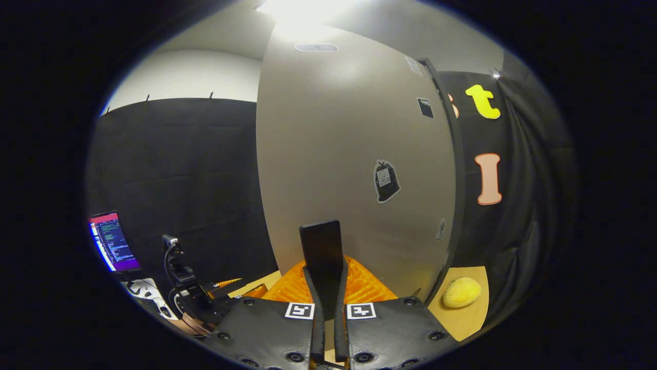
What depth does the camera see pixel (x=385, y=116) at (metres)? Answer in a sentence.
The distance from the camera to pixel (x=385, y=116) is 0.132 metres.
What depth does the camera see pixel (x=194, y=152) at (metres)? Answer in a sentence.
The distance from the camera to pixel (x=194, y=152) is 0.579 metres.
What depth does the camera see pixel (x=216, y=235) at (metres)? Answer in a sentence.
The distance from the camera to pixel (x=216, y=235) is 0.649 metres.
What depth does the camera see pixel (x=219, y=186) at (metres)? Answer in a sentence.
The distance from the camera to pixel (x=219, y=186) is 0.683 metres.
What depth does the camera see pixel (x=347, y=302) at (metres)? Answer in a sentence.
The distance from the camera to pixel (x=347, y=302) is 0.068 metres.
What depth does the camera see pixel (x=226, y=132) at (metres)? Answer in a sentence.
The distance from the camera to pixel (x=226, y=132) is 0.700 metres.
